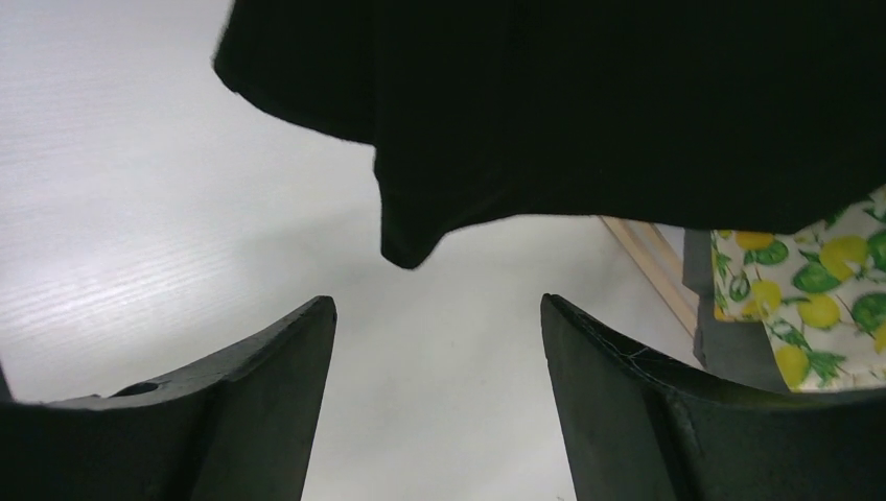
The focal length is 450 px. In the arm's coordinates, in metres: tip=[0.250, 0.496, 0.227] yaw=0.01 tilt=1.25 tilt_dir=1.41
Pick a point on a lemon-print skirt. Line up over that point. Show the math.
Lemon-print skirt: pixel (798, 282)
Spot straight below the gripper: (311, 357)
Gap right in the image ≈ 0.239 m
Gap up in the image ≈ 0.036 m
Image right, in the arm's axes = (cos(yaw), sin(yaw)) = (cos(0.01), sin(0.01)) = (1.000, 0.010)
Image up, in the arm's axes = (-sin(yaw), cos(yaw)) = (-0.010, 1.000)
Move = gap right × image right + gap up × image up = 0.239 × (1.000, 0.010) + 0.036 × (-0.010, 1.000) = (0.239, 0.038) m
Goal = tip + move = (0.250, 0.496) + (0.239, 0.038) = (0.489, 0.534) m
Length of the move = √(0.239² + 0.038²) = 0.242 m
Lined up before moving (within 0.02 m)? 0.242 ≥ 0.02, so no
